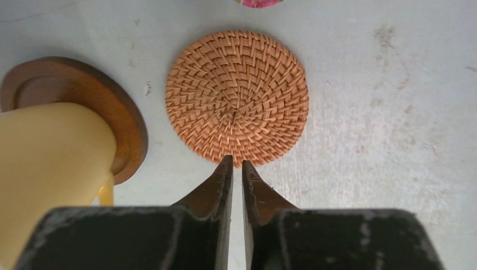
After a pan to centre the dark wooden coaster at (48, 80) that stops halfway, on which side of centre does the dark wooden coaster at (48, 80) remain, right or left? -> left
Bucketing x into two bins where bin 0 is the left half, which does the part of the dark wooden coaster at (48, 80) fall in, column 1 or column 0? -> column 0
